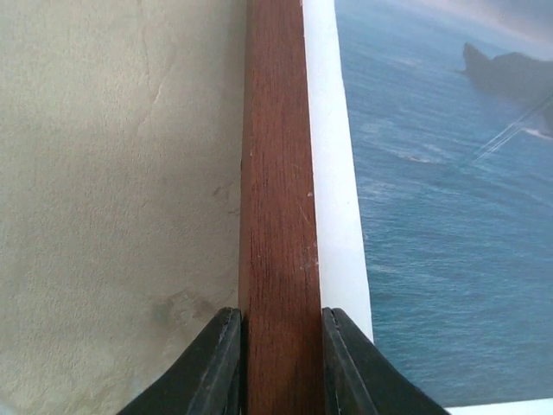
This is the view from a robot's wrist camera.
Q1. Say how far the point at x=477, y=280 is from the point at x=111, y=199. [cm]
A1. approx. 20.9 centimeters

Q2. Say the depth of the point at x=31, y=124. [cm]
A2. approx. 14.9 centimeters

Q3. Could you work out the distance between the point at x=492, y=213 and the point at x=49, y=285? [cm]
A3. approx. 25.0 centimeters

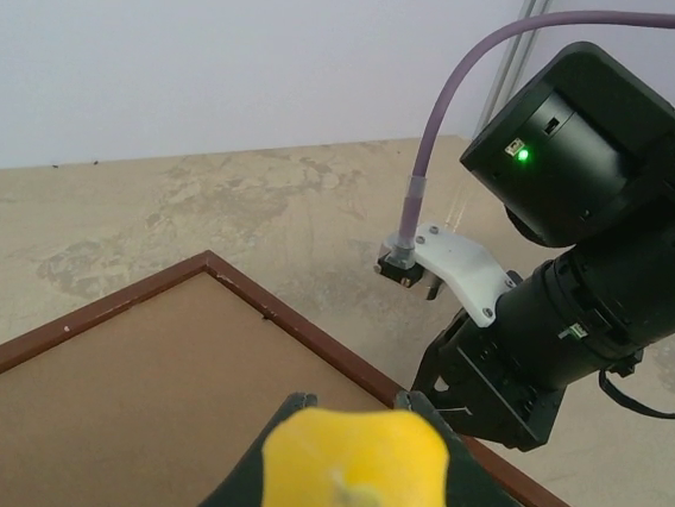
Q4. Say how far the point at x=618, y=410 is from the point at x=279, y=261. [cm]
A4. approx. 31.5 centimeters

Q5. Say the depth of the point at x=618, y=410. [cm]
A5. approx. 36.6 centimeters

Q6. Could you work out the distance between the point at x=320, y=85 and the point at x=128, y=368? [cm]
A6. approx. 44.2 centimeters

